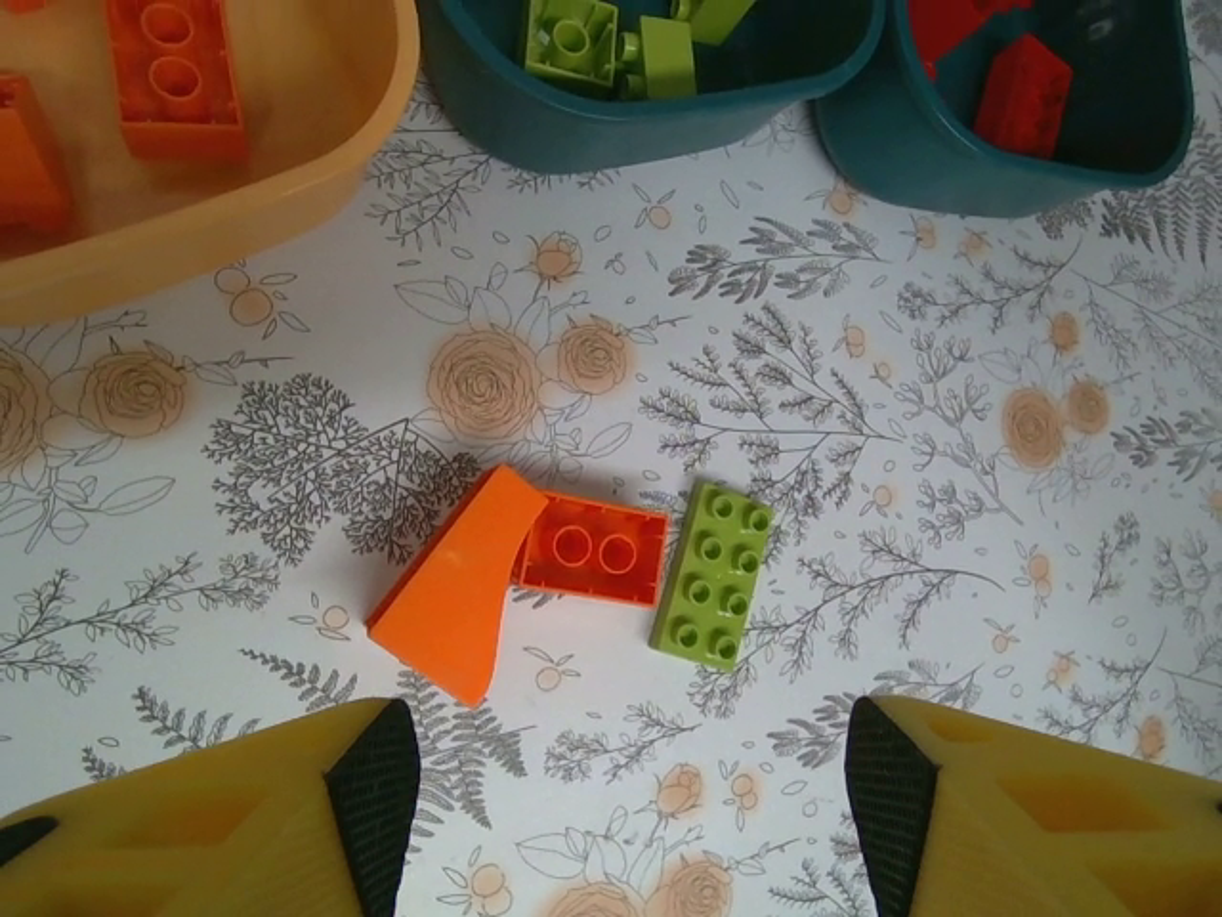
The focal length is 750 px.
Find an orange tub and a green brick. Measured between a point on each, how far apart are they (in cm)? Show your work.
Orange tub: pixel (325, 67), depth ~ 24.4 cm
Green brick: pixel (711, 587), depth ~ 26.6 cm
Difference across the image ~ 21.9 cm
Depth difference = 26.6 - 24.4 = 2.2 cm
Straight-line distance = sqrt(difference across the image**2 + depth difference**2) = sqrt(21.9**2 + 2.2**2) = 22.0 cm
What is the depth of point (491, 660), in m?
0.22
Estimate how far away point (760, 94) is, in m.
0.23
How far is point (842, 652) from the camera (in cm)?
30.0
